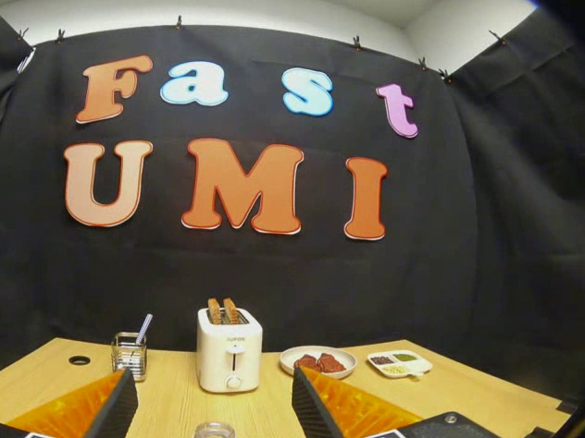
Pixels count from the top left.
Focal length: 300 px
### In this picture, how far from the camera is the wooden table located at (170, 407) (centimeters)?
40.5

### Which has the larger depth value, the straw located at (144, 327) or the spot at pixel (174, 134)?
spot at pixel (174, 134)

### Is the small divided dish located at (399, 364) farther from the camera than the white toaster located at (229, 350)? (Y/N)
Y

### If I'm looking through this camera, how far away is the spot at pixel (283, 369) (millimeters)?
627

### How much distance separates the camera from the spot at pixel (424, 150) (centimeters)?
117.3

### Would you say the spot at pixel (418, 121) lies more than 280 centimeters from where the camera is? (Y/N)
N

